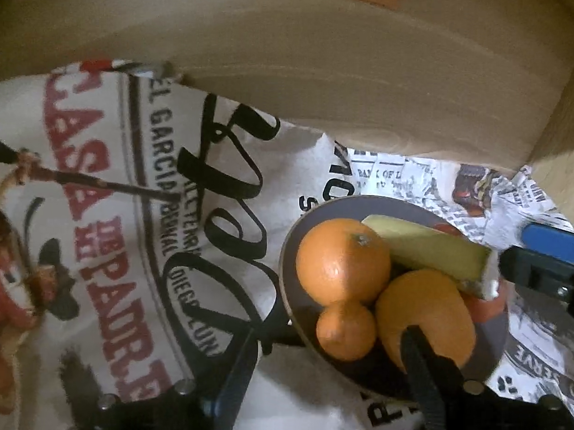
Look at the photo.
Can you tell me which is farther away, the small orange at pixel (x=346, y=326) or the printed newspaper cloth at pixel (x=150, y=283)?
The printed newspaper cloth.

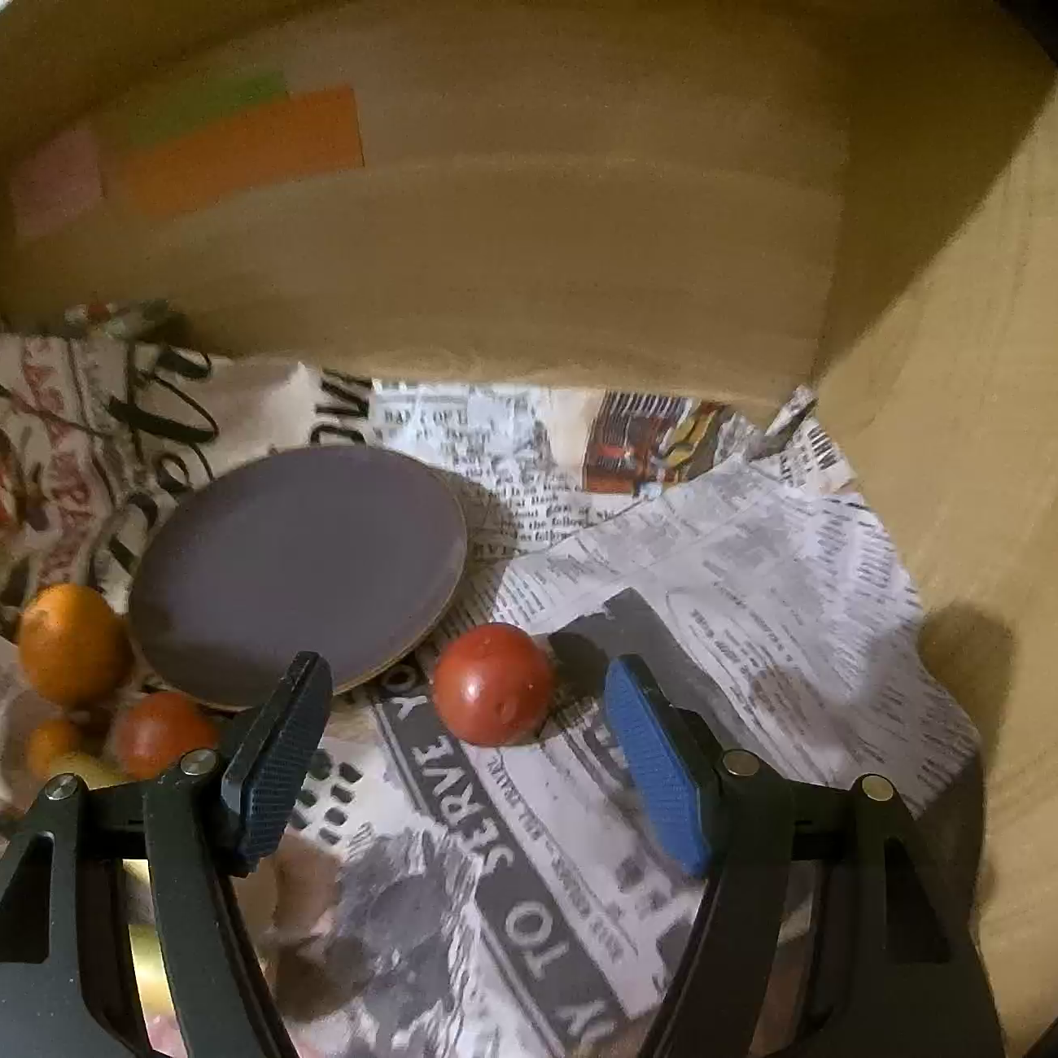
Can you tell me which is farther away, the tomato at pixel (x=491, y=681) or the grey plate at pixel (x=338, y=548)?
The grey plate.

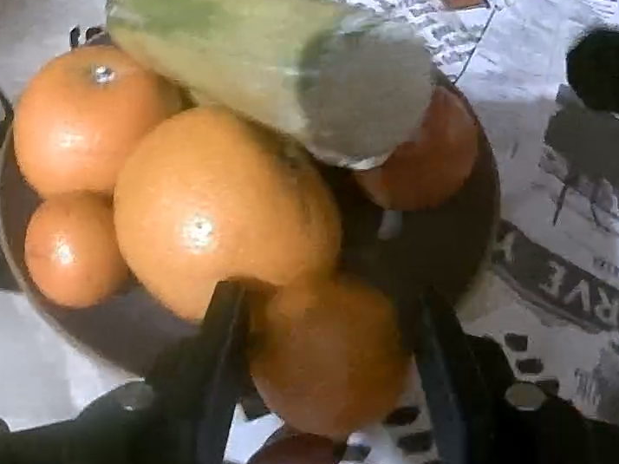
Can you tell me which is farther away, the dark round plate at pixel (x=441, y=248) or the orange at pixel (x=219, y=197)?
The dark round plate.

